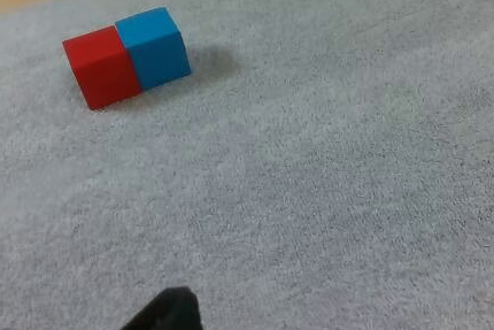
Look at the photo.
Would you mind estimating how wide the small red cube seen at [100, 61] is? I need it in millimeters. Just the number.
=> 36
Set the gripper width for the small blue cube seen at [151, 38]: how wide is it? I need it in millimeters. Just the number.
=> 36
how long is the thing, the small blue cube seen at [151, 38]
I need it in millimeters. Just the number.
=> 52
